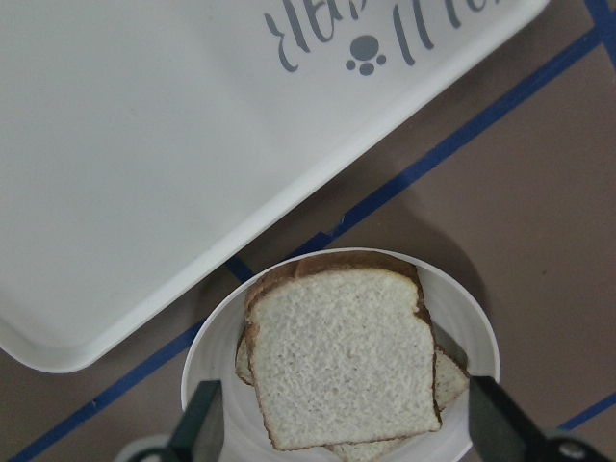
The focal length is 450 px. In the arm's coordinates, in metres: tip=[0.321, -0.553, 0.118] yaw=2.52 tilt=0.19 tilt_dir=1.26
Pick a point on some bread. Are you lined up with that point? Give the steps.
Bread: pixel (341, 339)
Where the gripper would land: (324, 299)
Error right in the picture ≈ 0.009 m
Error up in the picture ≈ -0.024 m
Picture right, in the arm's axes = (cos(yaw), sin(yaw)) = (cos(2.52), sin(2.52)) = (-0.813, 0.582)
Picture up, in the arm's axes = (-sin(yaw), cos(yaw)) = (-0.582, -0.813)
Move = error right * picture right + error up * picture up = 0.009 * (-0.813, 0.582) + (-0.024) * (-0.582, -0.813) = (0.007, 0.025) m
New position = tip + move = (0.321, -0.553) + (0.007, 0.025) = (0.328, -0.528) m
Distance to move = sqrt(0.007^2 + 0.025^2) = 0.026 m
Lined up (within 0.02 m)? 0.026 >= 0.02, so no
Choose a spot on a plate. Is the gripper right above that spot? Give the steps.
Plate: pixel (460, 321)
Where the gripper would land: (324, 299)
Error right in the picture ≈ 0.089 m
Error up in the picture ≈ -0.035 m
Picture right, in the arm's axes = (cos(yaw), sin(yaw)) = (cos(2.52), sin(2.52)) = (-0.813, 0.582)
Picture up, in the arm's axes = (-sin(yaw), cos(yaw)) = (-0.582, -0.813)
Move = error right * picture right + error up * picture up = 0.089 * (-0.813, 0.582) + (-0.035) * (-0.582, -0.813) = (-0.052, 0.080) m
New position = tip + move = (0.321, -0.553) + (-0.052, 0.080) = (0.269, -0.473) m
Distance to move = sqrt((-0.052)^2 + 0.080^2) = 0.095 m
Lined up (within 0.02 m)? 0.095 >= 0.02, so no
